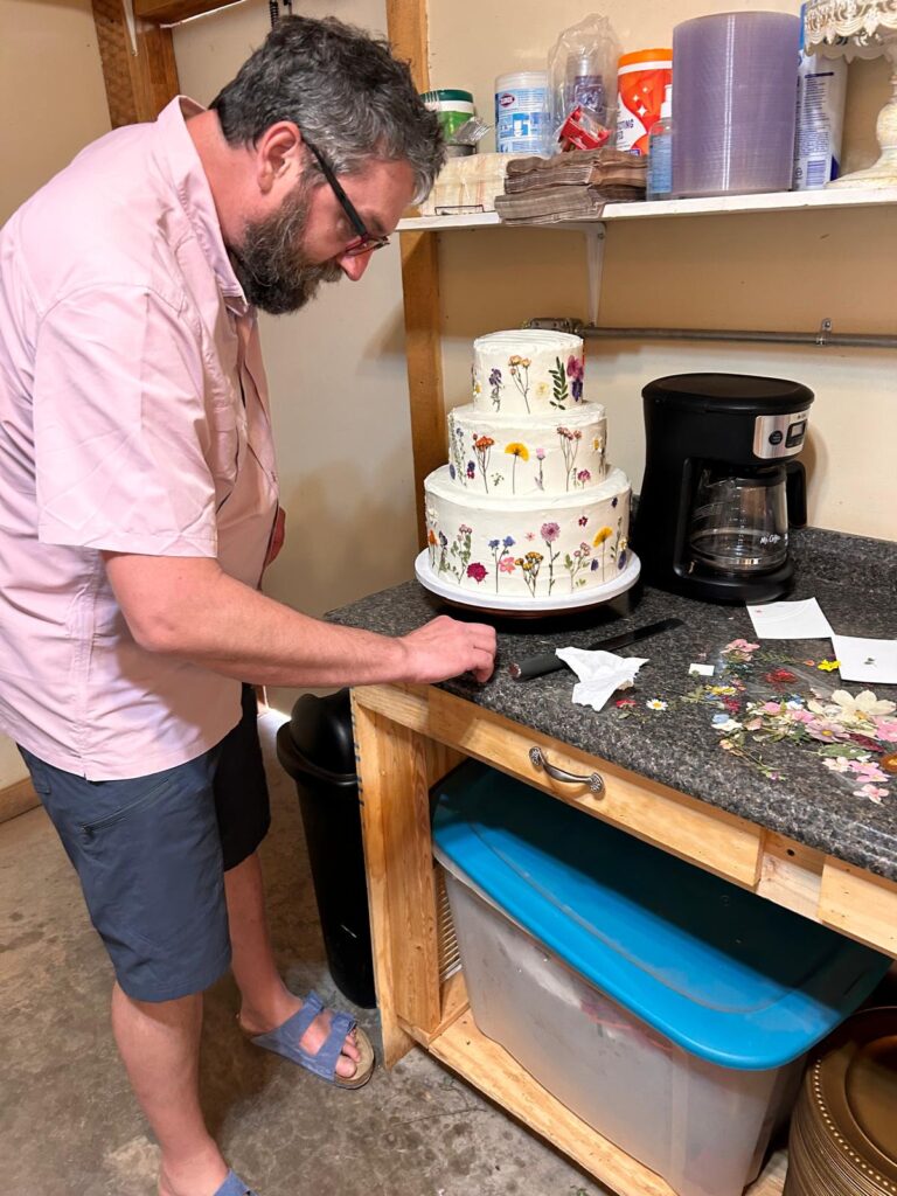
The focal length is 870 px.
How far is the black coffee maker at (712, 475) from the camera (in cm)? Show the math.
Edge pixels: (722, 373), (722, 603)
Physical span across the line of sight ≈ 32.7 cm
Span in pixels = 603 − 373 = 230 px
Depth = focal length × physical span / span in pixels = 870 × 32.7 / 230 = 123.7 cm
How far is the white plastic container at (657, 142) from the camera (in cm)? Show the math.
Edge pixels: (665, 86), (662, 199)
Physical span across the line of sight ≈ 15.7 cm
Span in pixels = √((665 − 662)² + (199 − 86)²) = 113 px
Depth = focal length × physical span / span in pixels = 870 × 15.7 / 113 = 120.9 cm
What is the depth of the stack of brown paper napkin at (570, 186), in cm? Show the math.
Edge pixels: (496, 197), (646, 181)
Physical span across the line of sight ≈ 21.3 cm
Span in pixels = √((646 − 496)² + (197 − 181)²) = 151 px
Depth = focal length × physical span / span in pixels = 870 × 21.3 / 151 = 122.7 cm
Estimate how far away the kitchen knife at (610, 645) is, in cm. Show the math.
Edge pixels: (511, 676), (679, 620)
Physical span across the line of sight ≈ 22.2 cm
Span in pixels = √((679 − 511)² + (676 − 620)²) = 177 px
Depth = focal length × physical span / span in pixels = 870 × 22.2 / 177 = 109.1 cm
